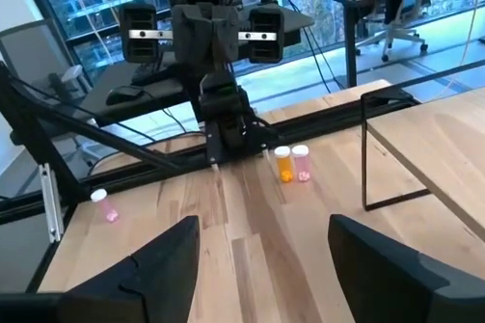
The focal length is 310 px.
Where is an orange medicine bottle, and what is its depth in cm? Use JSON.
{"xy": [282, 150], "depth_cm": 53.0}
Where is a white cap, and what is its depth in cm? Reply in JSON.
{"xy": [99, 194], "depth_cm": 55.0}
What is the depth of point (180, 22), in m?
0.338
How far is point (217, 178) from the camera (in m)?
0.606
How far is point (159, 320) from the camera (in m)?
0.066
